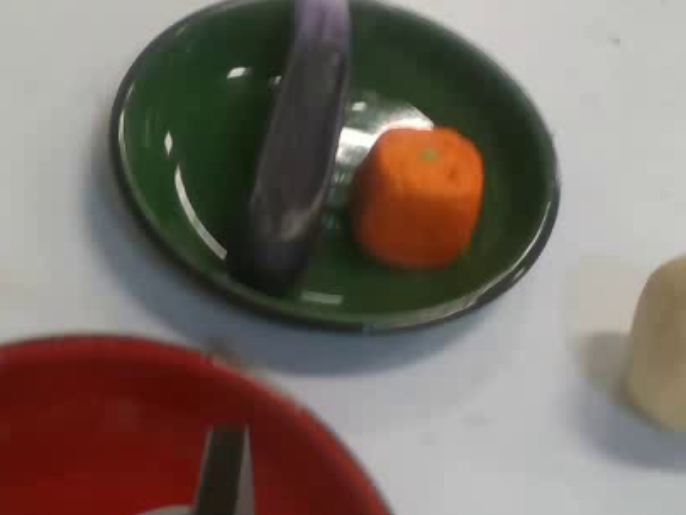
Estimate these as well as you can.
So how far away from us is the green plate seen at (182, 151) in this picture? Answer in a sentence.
In camera coordinates, the green plate seen at (182, 151) has a depth of 519mm.
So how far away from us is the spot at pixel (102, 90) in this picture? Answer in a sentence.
The spot at pixel (102, 90) has a depth from the camera of 541mm.
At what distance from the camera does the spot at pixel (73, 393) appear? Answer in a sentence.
From the lens, the spot at pixel (73, 393) is about 413mm away.
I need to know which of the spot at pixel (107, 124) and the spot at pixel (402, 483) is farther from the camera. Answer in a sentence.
In terms of distance to the camera, between the spot at pixel (107, 124) and the spot at pixel (402, 483) the larger belongs to the spot at pixel (107, 124).
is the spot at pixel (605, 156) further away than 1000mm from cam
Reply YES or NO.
NO.
